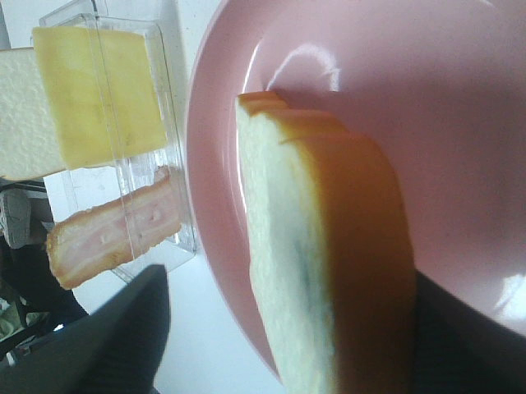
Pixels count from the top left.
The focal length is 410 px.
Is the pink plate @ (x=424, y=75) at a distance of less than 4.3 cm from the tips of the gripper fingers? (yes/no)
No.
